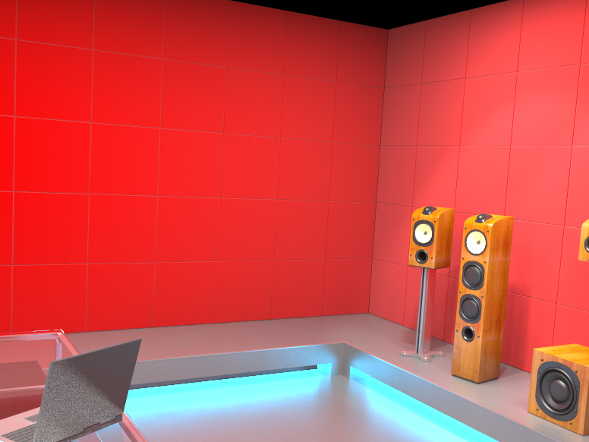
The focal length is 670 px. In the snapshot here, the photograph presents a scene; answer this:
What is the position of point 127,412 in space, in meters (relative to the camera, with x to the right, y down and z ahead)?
(-1.00, 1.15, 4.03)

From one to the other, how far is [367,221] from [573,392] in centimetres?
277

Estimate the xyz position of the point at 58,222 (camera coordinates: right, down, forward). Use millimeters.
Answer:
(-1646, 13, 4676)

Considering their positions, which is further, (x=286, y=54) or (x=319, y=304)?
(x=319, y=304)

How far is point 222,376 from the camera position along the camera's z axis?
4742mm

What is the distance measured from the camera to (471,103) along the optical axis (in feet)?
16.3

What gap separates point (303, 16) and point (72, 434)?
167 inches

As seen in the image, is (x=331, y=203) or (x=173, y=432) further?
(x=331, y=203)

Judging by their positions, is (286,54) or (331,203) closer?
(286,54)

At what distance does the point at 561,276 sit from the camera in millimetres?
4266

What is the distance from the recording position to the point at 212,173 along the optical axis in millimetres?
5199

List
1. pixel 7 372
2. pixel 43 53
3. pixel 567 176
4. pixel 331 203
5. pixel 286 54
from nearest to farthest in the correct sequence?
1. pixel 7 372
2. pixel 567 176
3. pixel 43 53
4. pixel 286 54
5. pixel 331 203

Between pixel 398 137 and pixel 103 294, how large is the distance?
2720 millimetres

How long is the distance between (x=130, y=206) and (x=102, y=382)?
3070mm

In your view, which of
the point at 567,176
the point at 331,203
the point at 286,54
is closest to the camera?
the point at 567,176

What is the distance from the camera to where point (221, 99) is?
518 centimetres

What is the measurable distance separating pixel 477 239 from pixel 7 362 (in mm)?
2776

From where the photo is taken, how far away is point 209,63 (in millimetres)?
5106

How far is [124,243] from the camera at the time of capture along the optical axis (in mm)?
4916

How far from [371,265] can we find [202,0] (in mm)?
2654

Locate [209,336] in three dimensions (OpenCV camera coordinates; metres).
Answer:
(-0.63, 0.85, 4.94)

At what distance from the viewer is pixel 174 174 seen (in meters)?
5.05

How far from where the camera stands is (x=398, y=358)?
4.63 m
